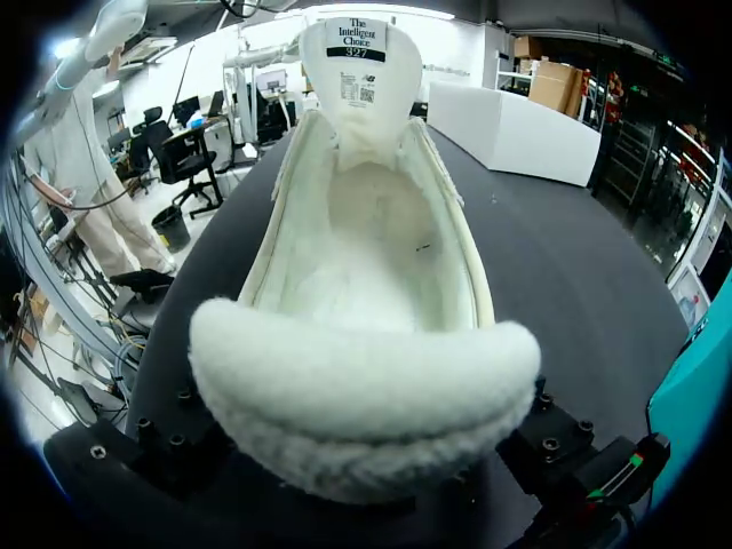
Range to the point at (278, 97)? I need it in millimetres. Roughly 3005 millimetres.
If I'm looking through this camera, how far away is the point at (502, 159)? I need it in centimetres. It's roughly 33.7 centimetres from the lens.
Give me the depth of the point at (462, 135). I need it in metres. It's 0.419 metres away.
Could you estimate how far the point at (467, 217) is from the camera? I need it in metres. It's about 0.239 metres away.
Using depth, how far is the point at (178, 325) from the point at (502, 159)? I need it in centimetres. Somewhere around 48.3 centimetres.
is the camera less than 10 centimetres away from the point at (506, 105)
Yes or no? No.
